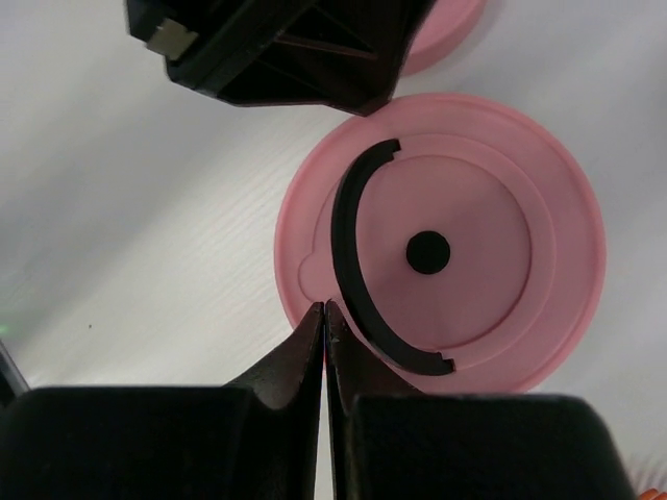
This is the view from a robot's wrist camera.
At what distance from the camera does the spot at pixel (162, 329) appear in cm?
25.8 cm

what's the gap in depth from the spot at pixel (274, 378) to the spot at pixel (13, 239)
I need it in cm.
20.3 cm

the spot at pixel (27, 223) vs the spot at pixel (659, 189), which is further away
The spot at pixel (27, 223)

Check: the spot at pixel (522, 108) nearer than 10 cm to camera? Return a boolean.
False

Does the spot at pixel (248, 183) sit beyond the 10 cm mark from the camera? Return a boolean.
True

